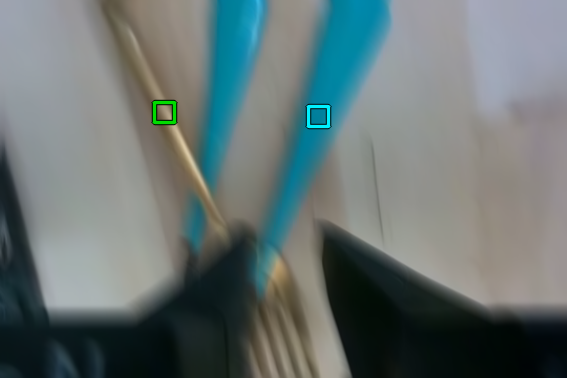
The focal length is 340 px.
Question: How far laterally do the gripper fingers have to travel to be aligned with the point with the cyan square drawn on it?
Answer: 9 mm to the right

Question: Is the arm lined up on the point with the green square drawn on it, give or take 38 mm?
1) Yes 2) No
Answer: 2

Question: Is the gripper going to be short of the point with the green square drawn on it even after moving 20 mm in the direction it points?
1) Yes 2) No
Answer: 1

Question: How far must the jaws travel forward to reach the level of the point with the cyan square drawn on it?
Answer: 24 mm

